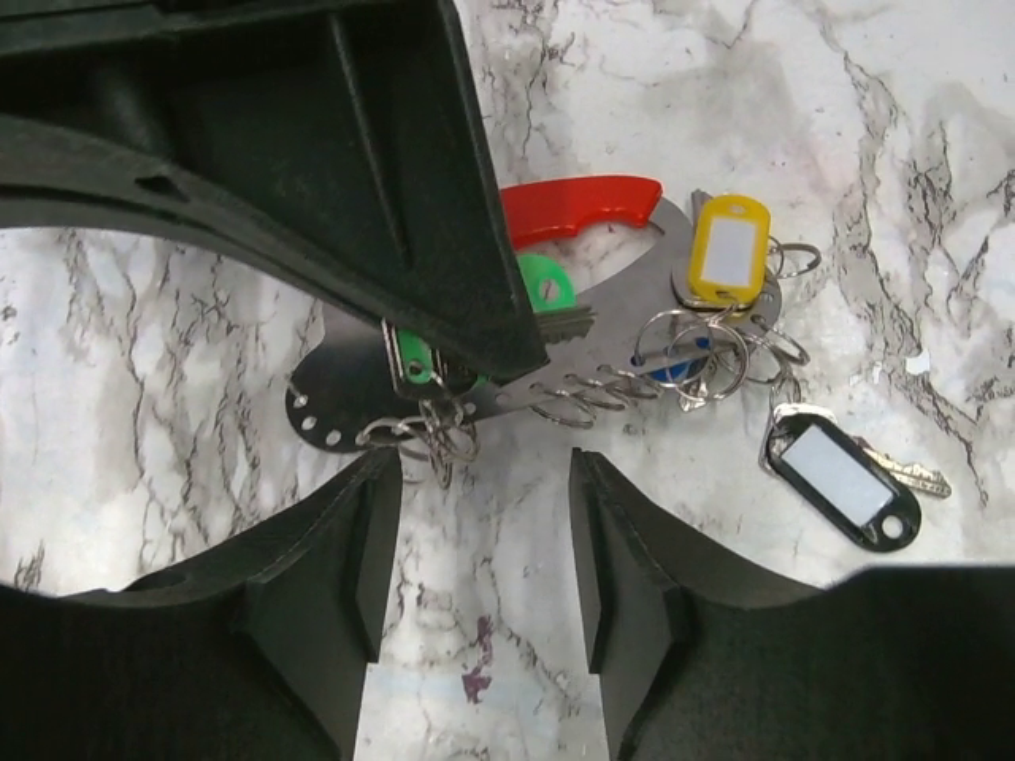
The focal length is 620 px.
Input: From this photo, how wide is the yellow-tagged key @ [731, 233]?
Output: 0.021 metres
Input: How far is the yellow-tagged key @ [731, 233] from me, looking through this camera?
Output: 0.188 metres
